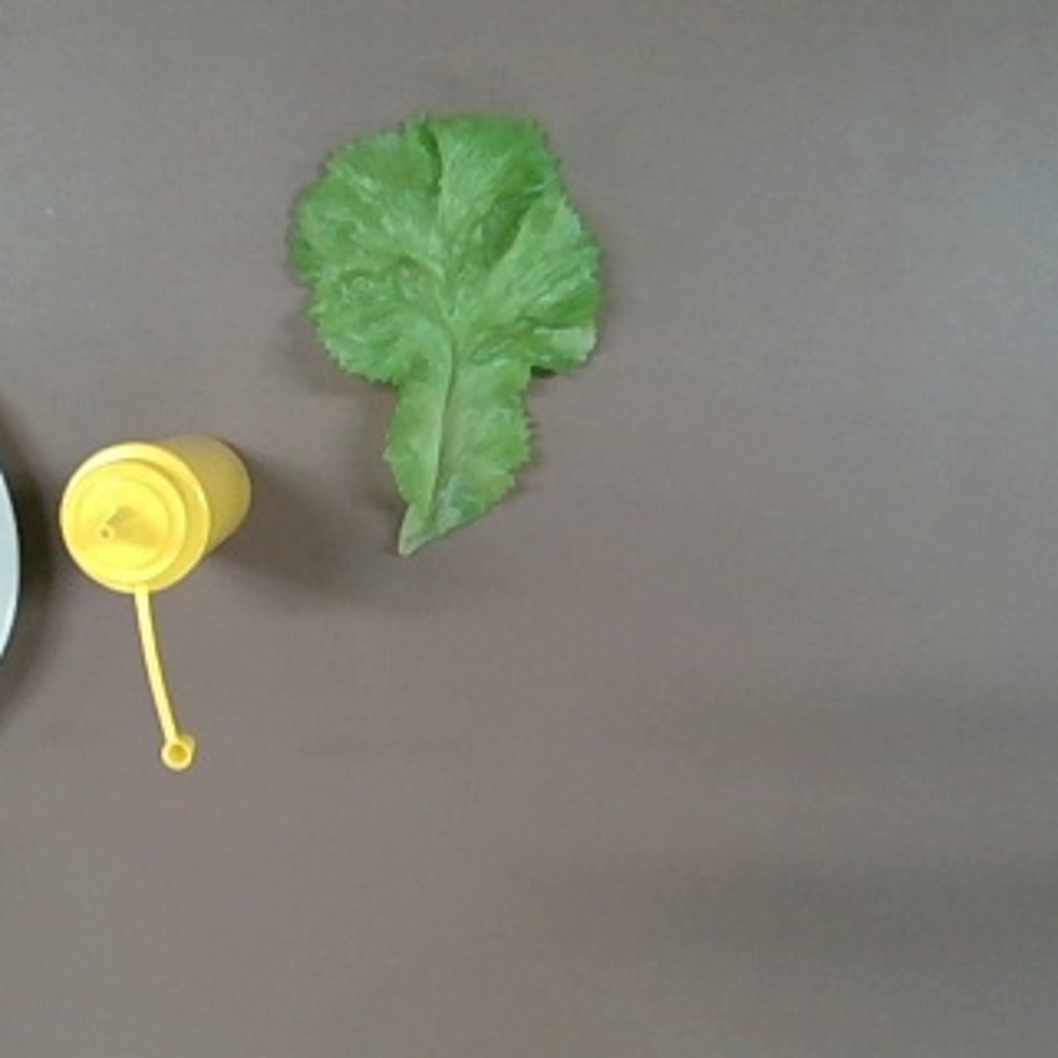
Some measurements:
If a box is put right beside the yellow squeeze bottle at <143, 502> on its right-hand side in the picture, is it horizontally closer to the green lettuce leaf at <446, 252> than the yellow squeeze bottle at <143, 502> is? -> Yes
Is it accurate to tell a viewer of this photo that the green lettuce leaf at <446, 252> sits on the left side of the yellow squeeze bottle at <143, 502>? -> No
